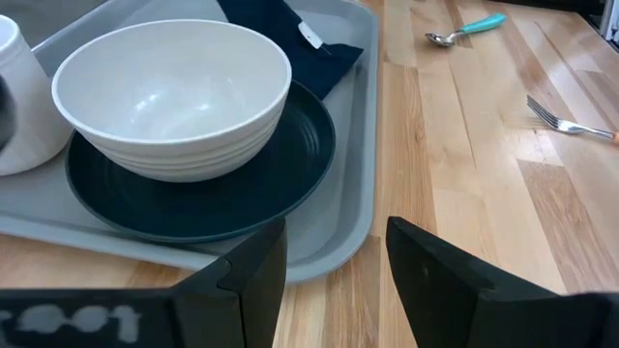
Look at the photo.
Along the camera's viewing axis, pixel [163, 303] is 3 centimeters out.
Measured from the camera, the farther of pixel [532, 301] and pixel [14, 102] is pixel [14, 102].
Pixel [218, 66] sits 27 centimeters from the camera.
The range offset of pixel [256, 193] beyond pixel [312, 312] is 4 centimeters.
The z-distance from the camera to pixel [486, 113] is 35 centimeters.
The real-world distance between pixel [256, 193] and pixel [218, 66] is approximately 12 centimeters.
